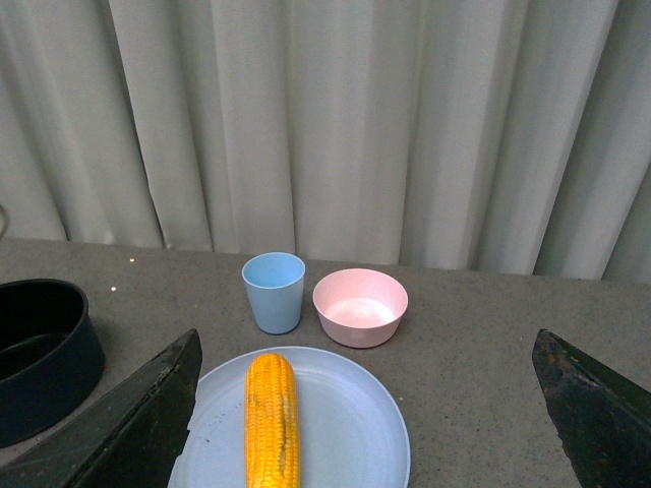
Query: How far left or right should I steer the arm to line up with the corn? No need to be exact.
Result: Left 5 cm
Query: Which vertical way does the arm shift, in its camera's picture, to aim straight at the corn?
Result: Down
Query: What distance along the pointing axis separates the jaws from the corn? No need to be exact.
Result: About 13 cm
